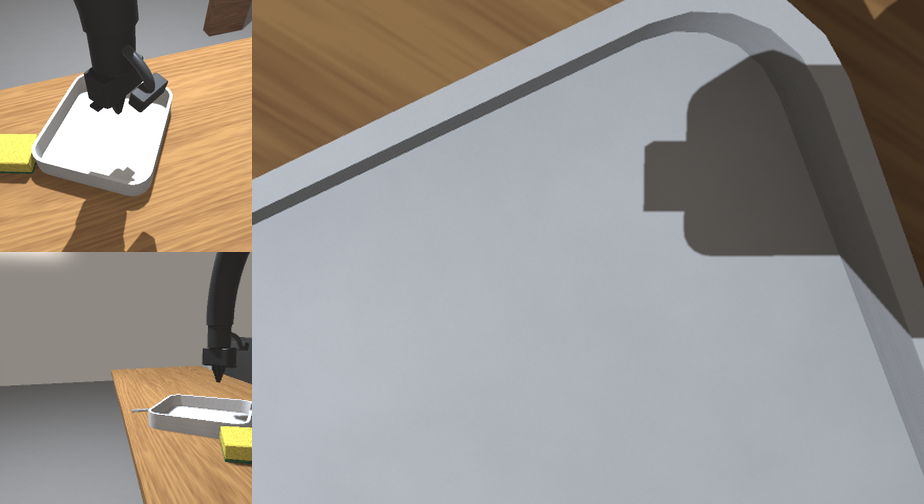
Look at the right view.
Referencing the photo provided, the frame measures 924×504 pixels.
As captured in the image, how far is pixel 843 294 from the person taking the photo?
0.654ft

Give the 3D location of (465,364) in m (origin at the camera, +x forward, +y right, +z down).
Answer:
(0.210, -0.040, 0.037)

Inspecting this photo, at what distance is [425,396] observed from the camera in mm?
213

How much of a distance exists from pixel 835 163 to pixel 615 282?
75mm

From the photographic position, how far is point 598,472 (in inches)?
8.54

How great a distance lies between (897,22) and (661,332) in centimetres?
11.7

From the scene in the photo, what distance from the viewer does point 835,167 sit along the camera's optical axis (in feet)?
0.530

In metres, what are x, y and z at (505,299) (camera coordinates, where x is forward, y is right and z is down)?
(0.204, -0.026, 0.015)

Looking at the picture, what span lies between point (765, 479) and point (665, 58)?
0.142 meters

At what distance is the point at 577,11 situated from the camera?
18.7 cm

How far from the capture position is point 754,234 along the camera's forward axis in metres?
0.196

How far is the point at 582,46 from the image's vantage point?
0.483ft

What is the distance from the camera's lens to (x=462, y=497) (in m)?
0.221

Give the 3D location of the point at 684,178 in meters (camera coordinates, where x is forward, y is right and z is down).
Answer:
(0.193, 0.030, -0.022)

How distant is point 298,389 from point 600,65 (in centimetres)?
14.4

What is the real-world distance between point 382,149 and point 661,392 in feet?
0.380

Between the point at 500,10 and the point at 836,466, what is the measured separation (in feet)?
0.599

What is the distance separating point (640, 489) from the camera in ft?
0.714
